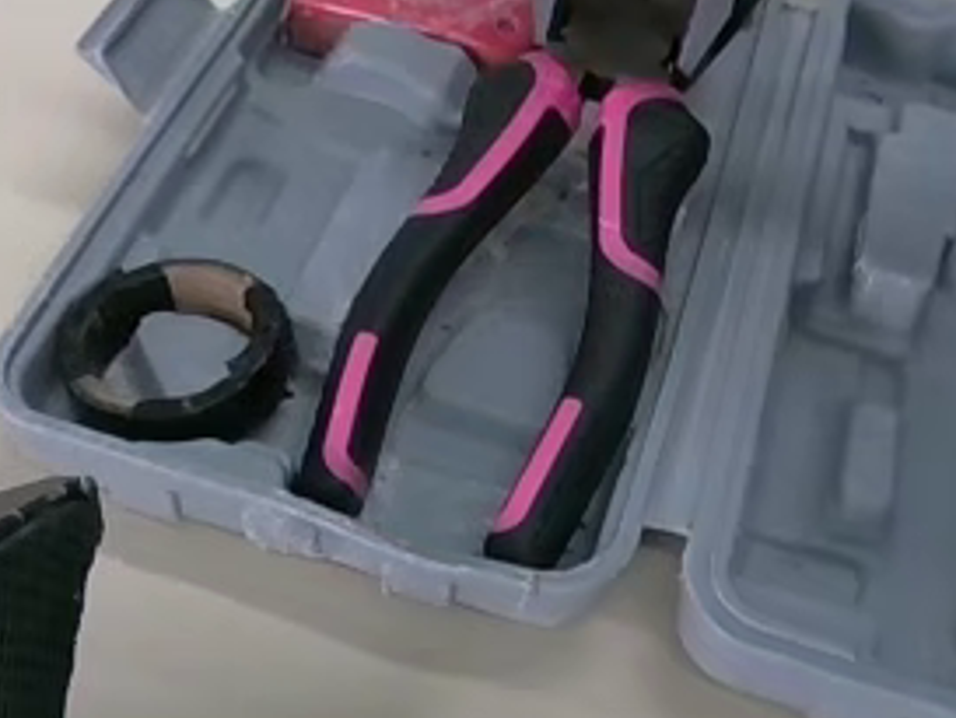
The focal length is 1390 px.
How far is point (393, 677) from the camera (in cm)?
24.0
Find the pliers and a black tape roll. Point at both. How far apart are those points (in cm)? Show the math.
Pliers: pixel (635, 1), depth ≈ 28.5 cm
Black tape roll: pixel (222, 292), depth ≈ 26.8 cm
Gap across the image ≈ 10.3 cm
Depth gap = 28.5 - 26.8 = 1.7 cm
Straight-line distance = √(gap across the image² + depth gap²) = √(10.3² + 1.7²) = 10.4 cm
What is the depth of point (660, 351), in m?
0.267
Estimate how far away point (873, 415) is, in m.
0.268
